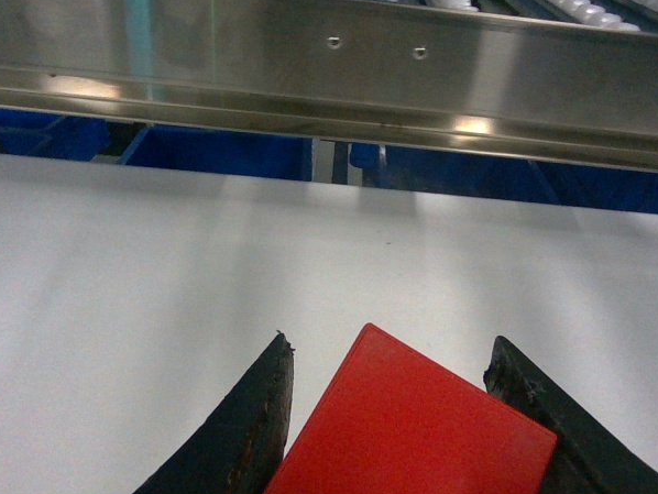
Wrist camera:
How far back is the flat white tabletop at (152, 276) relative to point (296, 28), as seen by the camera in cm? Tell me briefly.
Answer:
Looks like 7.0 centimetres.
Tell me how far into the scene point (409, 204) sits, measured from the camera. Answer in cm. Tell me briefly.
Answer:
The camera is 42.8 centimetres from point (409, 204).
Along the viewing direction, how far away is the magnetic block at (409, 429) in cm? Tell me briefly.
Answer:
Its depth is about 6.9 centimetres.
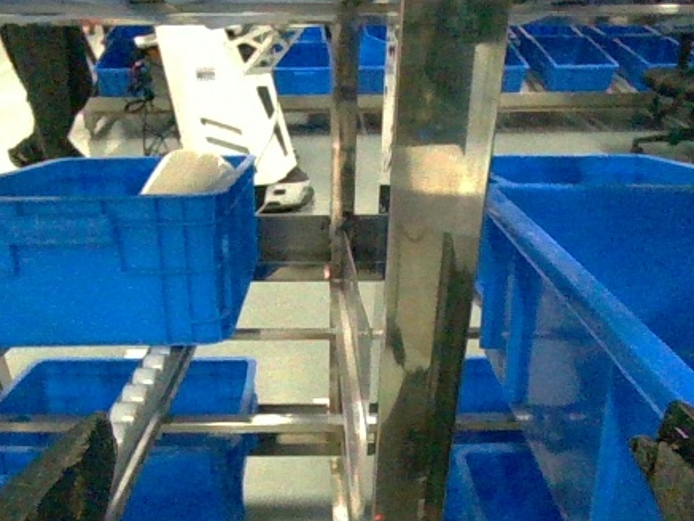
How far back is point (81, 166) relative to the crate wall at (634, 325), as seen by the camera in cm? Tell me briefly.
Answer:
Looks like 68.9 centimetres.
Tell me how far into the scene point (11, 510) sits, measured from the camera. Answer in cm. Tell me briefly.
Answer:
The camera is 7.6 centimetres from point (11, 510).
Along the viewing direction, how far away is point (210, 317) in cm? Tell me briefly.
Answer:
Its depth is about 67.8 centimetres.
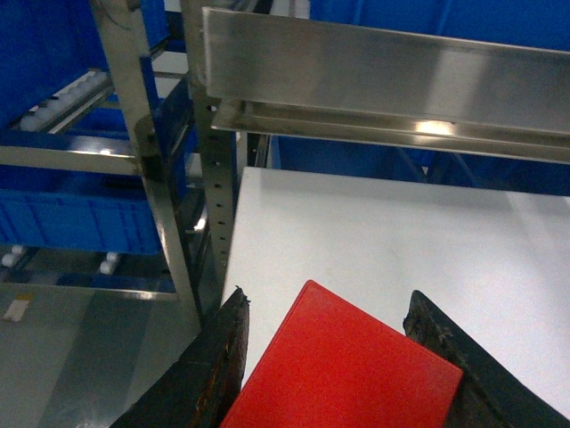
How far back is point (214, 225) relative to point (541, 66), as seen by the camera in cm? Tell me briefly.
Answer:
Looks like 40.5 centimetres.
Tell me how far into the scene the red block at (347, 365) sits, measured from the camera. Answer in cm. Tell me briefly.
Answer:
The camera is 6.9 centimetres from the red block at (347, 365).
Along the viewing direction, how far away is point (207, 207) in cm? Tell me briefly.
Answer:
Its depth is about 65.6 centimetres.
